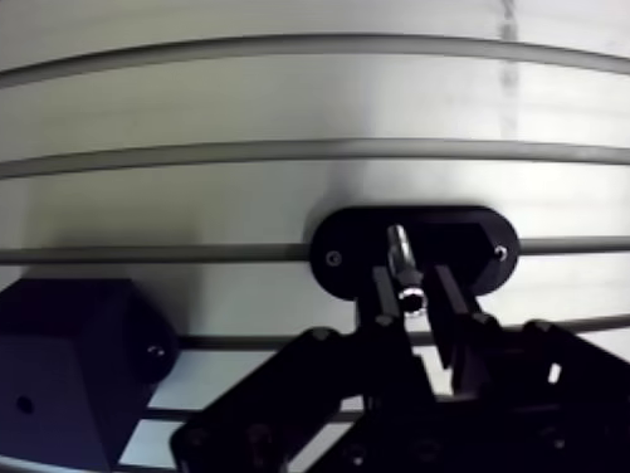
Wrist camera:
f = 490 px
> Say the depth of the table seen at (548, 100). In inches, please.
roughly 8.4 inches
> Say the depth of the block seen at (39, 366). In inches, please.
roughly 7.0 inches
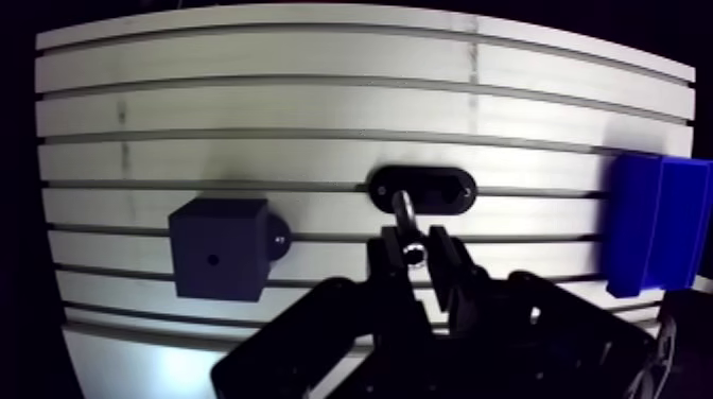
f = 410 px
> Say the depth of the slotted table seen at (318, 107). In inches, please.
roughly 14.4 inches
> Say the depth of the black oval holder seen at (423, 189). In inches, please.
roughly 14.5 inches
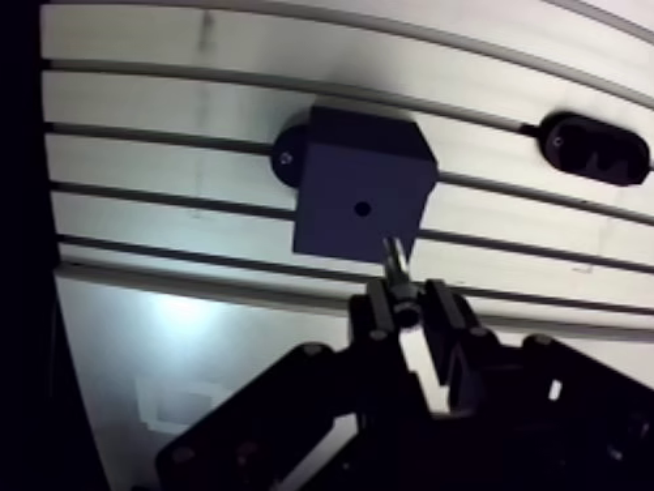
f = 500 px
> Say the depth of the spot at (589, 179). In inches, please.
roughly 14.3 inches
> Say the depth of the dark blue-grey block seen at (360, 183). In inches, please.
roughly 11.3 inches
